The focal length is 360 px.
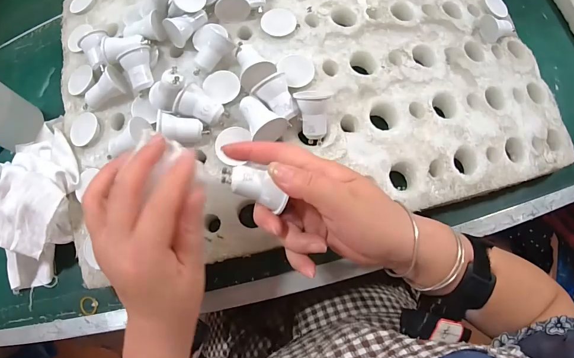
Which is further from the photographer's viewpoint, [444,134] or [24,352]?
[24,352]

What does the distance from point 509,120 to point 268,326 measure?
13.91 inches

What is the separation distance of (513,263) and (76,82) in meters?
0.461

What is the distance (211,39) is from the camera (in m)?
0.317

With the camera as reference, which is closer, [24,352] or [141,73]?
[141,73]

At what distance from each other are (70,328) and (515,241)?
0.930 metres

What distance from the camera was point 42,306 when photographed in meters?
0.315

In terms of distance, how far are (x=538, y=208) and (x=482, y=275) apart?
0.576ft

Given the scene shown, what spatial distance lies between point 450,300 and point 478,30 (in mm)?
317

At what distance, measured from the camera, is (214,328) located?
1.515ft

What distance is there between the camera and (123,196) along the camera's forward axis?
0.685ft

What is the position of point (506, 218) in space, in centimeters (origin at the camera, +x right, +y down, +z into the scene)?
(24.7, 3.7, 35.2)

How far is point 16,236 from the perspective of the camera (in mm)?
283

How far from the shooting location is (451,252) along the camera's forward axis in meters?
0.248

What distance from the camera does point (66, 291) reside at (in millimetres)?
320

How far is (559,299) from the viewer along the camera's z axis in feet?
0.860

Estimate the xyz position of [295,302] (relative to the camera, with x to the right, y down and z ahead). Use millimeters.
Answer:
(10, 139, 395)

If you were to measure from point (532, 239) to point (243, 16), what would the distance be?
75.7 cm

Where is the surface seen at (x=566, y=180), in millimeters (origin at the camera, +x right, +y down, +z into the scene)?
(358, -9, 363)

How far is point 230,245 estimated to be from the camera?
302 millimetres
